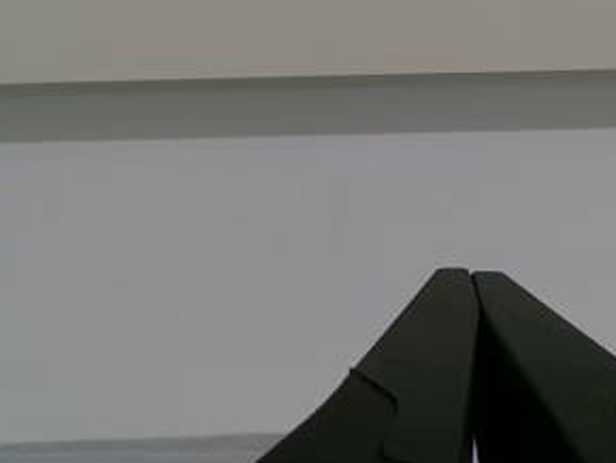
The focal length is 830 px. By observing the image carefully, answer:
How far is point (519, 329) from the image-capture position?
8.5 cm

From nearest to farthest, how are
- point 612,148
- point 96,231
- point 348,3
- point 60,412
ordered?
point 348,3 < point 612,148 < point 96,231 < point 60,412

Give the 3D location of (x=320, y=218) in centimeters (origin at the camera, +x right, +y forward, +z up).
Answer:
(0.9, 52.6, 0.8)

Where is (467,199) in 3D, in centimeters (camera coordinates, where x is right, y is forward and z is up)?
(10.1, 51.4, 2.0)

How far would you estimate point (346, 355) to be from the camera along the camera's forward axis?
1.873ft

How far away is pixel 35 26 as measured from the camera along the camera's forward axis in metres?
0.421

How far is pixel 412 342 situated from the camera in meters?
0.082

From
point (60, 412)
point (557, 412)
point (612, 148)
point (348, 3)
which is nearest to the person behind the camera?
point (557, 412)

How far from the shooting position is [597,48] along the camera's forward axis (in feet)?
1.346

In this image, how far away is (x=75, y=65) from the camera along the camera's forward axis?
43.0 cm

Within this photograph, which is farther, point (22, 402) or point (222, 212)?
point (22, 402)

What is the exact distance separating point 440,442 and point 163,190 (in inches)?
18.60

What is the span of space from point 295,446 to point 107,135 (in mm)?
466

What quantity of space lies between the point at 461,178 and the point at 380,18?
13.8 cm

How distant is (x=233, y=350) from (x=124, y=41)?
23.1 centimetres

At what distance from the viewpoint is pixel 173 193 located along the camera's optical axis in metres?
0.523

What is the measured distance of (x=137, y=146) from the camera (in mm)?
510

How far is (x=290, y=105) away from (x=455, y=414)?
437 mm

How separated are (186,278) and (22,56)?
0.596 ft

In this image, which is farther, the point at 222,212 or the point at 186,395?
the point at 186,395

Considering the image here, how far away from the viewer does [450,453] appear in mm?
61

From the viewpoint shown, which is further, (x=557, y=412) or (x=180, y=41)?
(x=180, y=41)

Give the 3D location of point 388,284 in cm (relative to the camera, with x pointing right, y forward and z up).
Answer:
(5.4, 54.5, -3.4)
